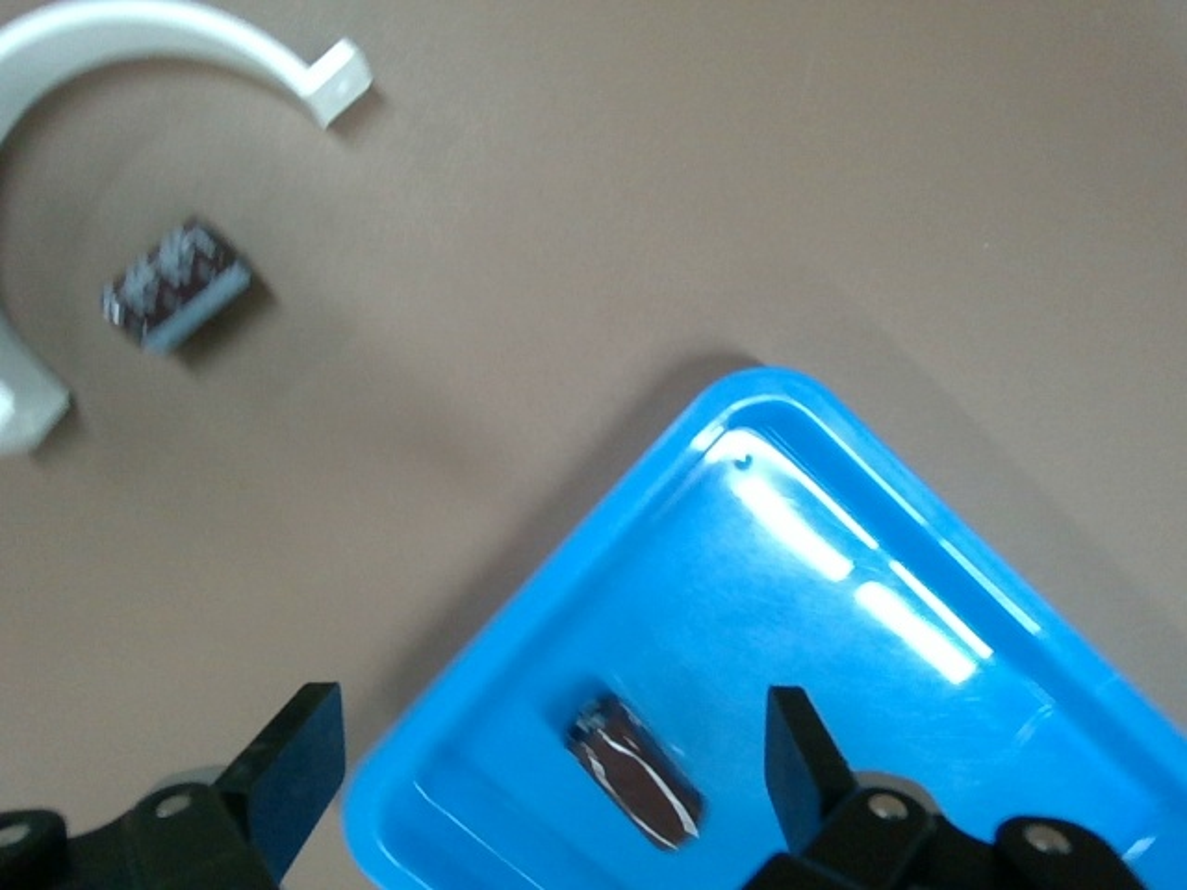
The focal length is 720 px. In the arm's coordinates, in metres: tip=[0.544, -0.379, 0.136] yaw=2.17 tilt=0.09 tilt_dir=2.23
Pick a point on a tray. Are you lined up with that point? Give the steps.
Tray: pixel (768, 547)
Where the gripper would land: (546, 593)
Error right in the image ≈ 0.096 m
Error up in the image ≈ 0.009 m
Image right, in the arm's axes = (cos(yaw), sin(yaw)) = (cos(2.17), sin(2.17)) = (-0.564, 0.826)
Image up, in the arm's axes = (-sin(yaw), cos(yaw)) = (-0.826, -0.564)
Move = error right × image right + error up × image up = 0.096 × (-0.564, 0.826) + 0.009 × (-0.826, -0.564) = (-0.062, 0.074) m
New position = tip + move = (0.544, -0.379) + (-0.062, 0.074) = (0.482, -0.305) m
Length of the move = √((-0.062)² + 0.074²) = 0.097 m
Lined up (within 0.02 m)? 0.097 ≥ 0.02, so no
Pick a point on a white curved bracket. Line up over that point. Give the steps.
White curved bracket: pixel (60, 41)
Where the gripper would land: (546, 593)
Error right in the image ≈ -0.167 m
Error up in the image ≈ 0.204 m
Image right, in the arm's axes = (cos(yaw), sin(yaw)) = (cos(2.17), sin(2.17)) = (-0.564, 0.826)
Image up, in the arm's axes = (-sin(yaw), cos(yaw)) = (-0.826, -0.564)
Move = error right × image right + error up × image up = -0.167 × (-0.564, 0.826) + 0.204 × (-0.826, -0.564) = (-0.074, -0.253) m
New position = tip + move = (0.544, -0.379) + (-0.074, -0.253) = (0.470, -0.632) m
Length of the move = √((-0.074)² + (-0.253)²) = 0.264 m
Lined up before moving (within 0.02 m)? 0.264 ≥ 0.02, so no
